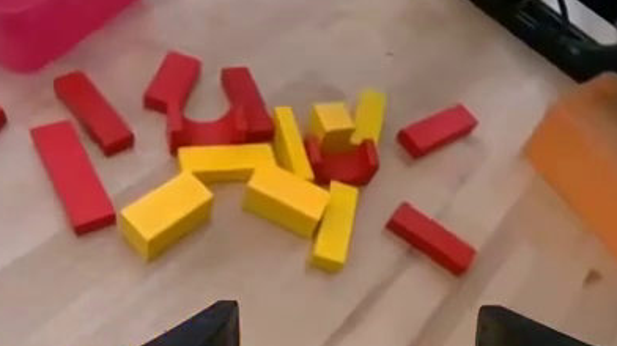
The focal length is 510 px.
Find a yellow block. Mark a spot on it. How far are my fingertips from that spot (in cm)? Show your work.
Where the fingertips would meet: at (357, 331), depth: about 11.0 cm
Yellow block: at (170, 211), depth: about 35.2 cm
Ahead = object depth - fingertip depth = 35.2 - 11.0 = 24.2 cm
Right of the fingertips: about -10.6 cm
Down from the fingertips: about -4.0 cm
Total distance = sqrt(ahead^2 + right^2 + down^2) = sqrt(24.2^2 + (-10.6)^2 + (-4.0)^2) = 26.7 cm
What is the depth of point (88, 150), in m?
0.390
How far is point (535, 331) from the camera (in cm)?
8.8
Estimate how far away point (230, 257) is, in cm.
38.0
